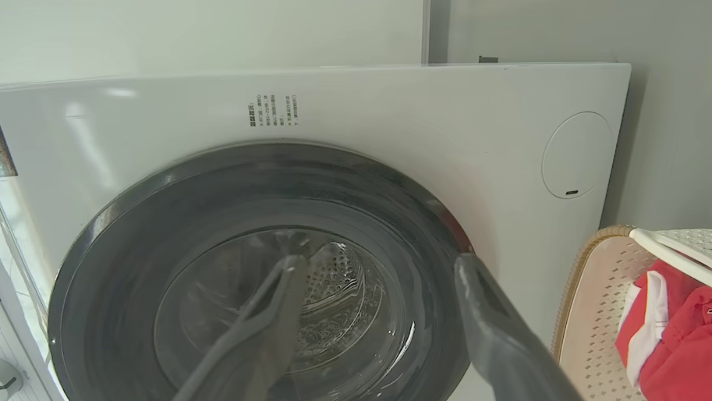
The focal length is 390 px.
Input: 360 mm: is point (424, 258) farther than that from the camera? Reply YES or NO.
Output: YES
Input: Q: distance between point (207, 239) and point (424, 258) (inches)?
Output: distance from point (207, 239) to point (424, 258) is roughly 9.7 in
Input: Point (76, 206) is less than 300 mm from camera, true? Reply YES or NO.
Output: NO
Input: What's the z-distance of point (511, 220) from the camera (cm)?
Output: Point (511, 220) has a depth from the camera of 48.7 cm.
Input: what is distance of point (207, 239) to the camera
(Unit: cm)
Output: Point (207, 239) appears at a camera distance of 43.1 cm.
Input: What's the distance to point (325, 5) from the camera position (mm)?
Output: Relative to the camera, point (325, 5) sits at a depth of 996 mm.
